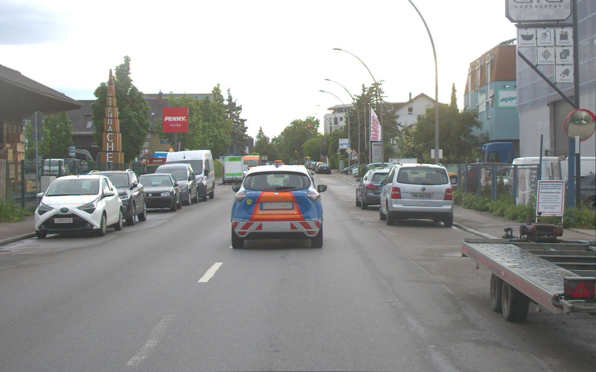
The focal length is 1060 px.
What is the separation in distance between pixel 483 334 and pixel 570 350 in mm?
991

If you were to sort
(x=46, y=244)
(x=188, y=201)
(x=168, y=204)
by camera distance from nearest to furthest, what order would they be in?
(x=46, y=244) → (x=168, y=204) → (x=188, y=201)

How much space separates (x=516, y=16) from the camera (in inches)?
1021

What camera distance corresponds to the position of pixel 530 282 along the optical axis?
378 inches

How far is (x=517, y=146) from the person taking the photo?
78137mm

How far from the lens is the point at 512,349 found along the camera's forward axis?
904 centimetres

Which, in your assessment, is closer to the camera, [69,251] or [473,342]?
[473,342]

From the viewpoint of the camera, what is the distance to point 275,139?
1894cm

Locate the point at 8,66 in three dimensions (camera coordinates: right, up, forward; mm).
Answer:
(-15106, 6056, 55925)

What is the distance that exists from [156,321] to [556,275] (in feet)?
12.9

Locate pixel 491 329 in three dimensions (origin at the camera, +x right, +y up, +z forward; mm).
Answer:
(1852, -1386, 10082)

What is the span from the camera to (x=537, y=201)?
28.8m

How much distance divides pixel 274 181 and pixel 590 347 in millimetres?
10287

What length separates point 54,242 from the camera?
76.0 ft

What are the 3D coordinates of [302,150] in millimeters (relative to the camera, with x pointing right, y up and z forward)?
(122, 566, 18887)

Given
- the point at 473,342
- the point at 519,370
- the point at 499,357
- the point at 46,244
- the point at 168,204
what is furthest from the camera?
the point at 168,204

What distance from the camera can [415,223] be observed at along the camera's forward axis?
28561 mm

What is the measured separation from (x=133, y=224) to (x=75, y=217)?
417 cm

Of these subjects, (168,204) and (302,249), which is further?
(168,204)

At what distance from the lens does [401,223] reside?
91.2 feet

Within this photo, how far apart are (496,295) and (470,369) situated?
454cm

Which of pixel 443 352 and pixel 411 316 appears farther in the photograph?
pixel 411 316

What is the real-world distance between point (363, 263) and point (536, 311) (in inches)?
270
